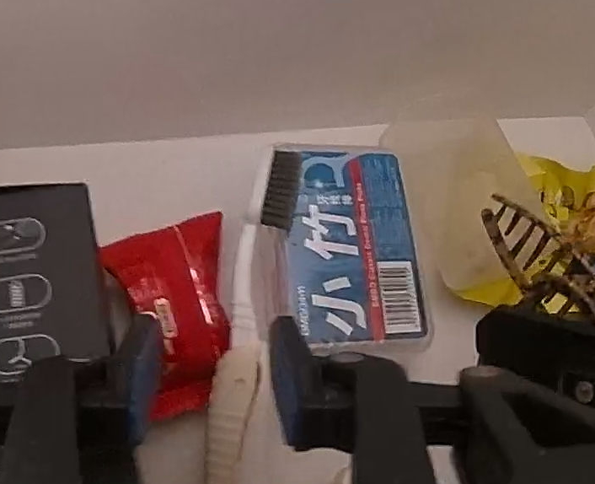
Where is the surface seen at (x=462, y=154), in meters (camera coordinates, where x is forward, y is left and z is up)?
(0.288, -0.078, 0.040)

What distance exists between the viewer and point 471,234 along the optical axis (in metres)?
0.263

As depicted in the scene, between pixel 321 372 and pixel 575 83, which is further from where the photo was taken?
pixel 575 83

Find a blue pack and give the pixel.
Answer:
[358, 264]

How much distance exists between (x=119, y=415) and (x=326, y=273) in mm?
134

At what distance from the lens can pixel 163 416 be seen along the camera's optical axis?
20.5 centimetres

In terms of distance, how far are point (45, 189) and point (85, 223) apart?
0.048 feet

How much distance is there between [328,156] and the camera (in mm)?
240

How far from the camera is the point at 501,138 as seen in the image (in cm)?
28.4

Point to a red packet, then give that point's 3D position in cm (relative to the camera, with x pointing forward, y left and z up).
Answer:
(181, 298), at (21.2, 3.9, -1.9)

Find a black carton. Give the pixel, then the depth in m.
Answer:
(17, 281), 0.146 m

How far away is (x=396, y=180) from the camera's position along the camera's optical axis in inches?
9.55

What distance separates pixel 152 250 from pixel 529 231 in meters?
0.130

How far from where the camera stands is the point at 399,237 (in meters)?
0.232

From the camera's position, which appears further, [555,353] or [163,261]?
[163,261]

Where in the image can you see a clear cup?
(459, 188)

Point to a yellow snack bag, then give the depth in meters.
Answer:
(586, 205), 0.270 meters

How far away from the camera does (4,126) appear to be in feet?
0.755

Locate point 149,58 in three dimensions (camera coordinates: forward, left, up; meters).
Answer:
(0.213, 0.052, 0.065)

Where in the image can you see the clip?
(535, 255)

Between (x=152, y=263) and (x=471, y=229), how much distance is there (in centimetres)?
13.5

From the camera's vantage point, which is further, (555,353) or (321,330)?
(321,330)

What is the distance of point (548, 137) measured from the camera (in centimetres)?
30.9
